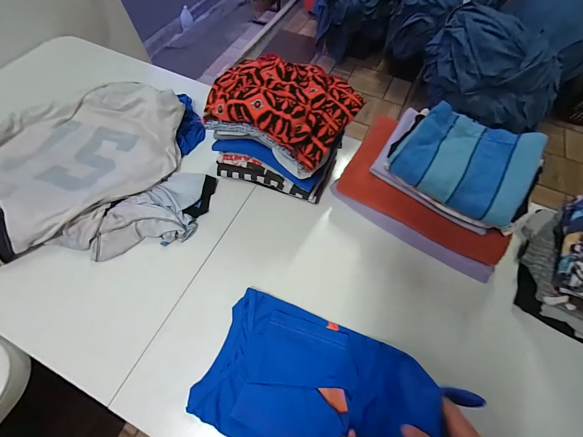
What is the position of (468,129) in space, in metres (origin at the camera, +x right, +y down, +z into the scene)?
(0.326, -0.165, 0.487)

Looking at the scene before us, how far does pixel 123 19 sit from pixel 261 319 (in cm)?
130.9

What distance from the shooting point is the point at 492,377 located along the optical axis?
47.6 cm

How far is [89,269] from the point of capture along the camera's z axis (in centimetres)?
53.0

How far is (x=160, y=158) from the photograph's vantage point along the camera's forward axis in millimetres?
667

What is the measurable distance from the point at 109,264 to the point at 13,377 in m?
0.22

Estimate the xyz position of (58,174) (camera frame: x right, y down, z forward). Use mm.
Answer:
(-533, -101, 604)

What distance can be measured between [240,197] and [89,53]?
77.6 cm

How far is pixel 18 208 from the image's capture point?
525mm

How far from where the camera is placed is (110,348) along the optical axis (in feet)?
1.56

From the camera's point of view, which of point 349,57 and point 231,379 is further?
point 349,57

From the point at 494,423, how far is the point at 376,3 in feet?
6.69

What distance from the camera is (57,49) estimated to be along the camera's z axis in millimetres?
853

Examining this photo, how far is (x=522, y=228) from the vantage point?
557 millimetres

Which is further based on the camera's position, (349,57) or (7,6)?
(349,57)

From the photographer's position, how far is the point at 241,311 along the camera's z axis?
49.8 centimetres

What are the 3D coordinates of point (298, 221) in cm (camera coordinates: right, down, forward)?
(1.6, 0.8, 59.9)

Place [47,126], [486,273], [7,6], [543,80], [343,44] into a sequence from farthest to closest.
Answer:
[343,44] > [543,80] > [7,6] > [47,126] > [486,273]

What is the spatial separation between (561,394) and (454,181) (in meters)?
0.41

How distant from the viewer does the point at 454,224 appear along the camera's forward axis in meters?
0.51

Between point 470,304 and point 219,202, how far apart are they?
57.7 centimetres

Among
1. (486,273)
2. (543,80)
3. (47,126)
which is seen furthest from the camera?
(543,80)

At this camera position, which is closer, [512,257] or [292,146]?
[292,146]
